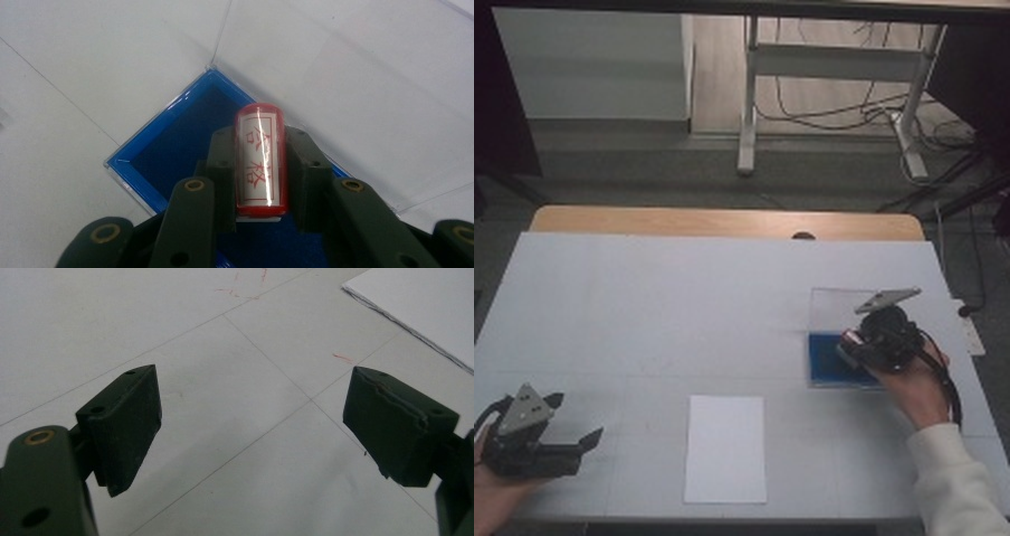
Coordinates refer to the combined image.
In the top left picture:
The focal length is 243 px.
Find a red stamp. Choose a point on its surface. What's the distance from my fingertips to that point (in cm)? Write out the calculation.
Where the fingertips would meet: at (255, 152), depth: about 11.2 cm
Red stamp: at (260, 162), depth: about 9.1 cm
Forward = object depth - fingertip depth = 9.1 - 11.2 = -2.1 cm
Right of the fingertips: about 0.0 cm
Down from the fingertips: about 0.2 cm
Straight-line distance = sqrt(forward^2 + right^2 + down^2) = sqrt((-2.1)^2 + 0.0^2 + 0.2^2) = 2.1 cm
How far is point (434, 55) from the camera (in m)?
0.19
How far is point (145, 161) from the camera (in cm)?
13.0
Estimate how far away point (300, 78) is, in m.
0.17
